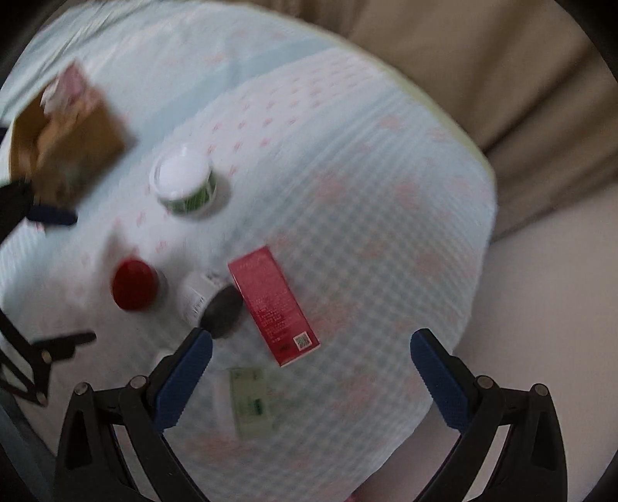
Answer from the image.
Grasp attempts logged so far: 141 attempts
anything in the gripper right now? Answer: No, it's empty
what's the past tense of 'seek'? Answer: Sought
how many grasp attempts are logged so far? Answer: 141 grasp attempts are logged so far.
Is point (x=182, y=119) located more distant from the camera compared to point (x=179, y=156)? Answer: Yes
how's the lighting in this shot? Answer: Fairly dim
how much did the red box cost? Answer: I can't tell its price from the photo.
